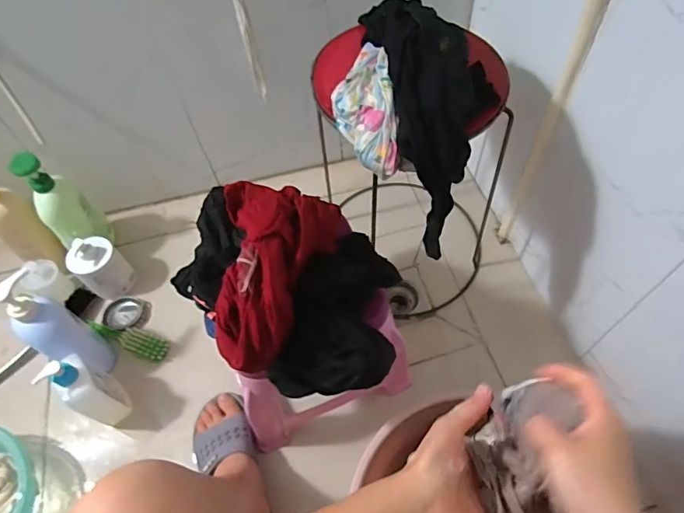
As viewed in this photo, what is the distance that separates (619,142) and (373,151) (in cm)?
35.0

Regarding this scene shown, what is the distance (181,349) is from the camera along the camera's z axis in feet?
3.21

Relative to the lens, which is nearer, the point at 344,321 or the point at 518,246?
the point at 344,321

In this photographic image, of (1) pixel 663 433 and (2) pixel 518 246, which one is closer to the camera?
(1) pixel 663 433

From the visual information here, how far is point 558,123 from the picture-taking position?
741 millimetres

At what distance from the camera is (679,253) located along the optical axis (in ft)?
1.85

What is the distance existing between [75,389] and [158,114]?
21.14 inches

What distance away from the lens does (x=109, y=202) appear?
109.7cm

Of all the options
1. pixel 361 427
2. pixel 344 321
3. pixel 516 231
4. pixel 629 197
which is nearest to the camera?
pixel 344 321

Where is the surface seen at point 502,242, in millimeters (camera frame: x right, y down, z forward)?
(376, -34, 1060)

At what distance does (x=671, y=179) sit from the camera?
54.6 cm

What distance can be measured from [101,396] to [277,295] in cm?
52.1

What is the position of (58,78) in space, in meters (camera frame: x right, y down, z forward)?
(-0.480, -0.305, 0.848)

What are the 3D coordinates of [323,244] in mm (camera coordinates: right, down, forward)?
(-20, -14, 559)

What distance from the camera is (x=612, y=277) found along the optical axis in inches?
27.93

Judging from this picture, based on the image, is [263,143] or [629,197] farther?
[263,143]

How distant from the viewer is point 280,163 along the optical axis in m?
1.11

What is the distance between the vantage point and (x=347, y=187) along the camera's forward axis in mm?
1165

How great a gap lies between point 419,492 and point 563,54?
0.65 m

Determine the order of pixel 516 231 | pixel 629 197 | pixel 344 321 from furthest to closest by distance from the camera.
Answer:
pixel 516 231 → pixel 629 197 → pixel 344 321

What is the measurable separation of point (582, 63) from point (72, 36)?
808 mm

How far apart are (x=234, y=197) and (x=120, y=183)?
62.2 centimetres

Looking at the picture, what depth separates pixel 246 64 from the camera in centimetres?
91.8
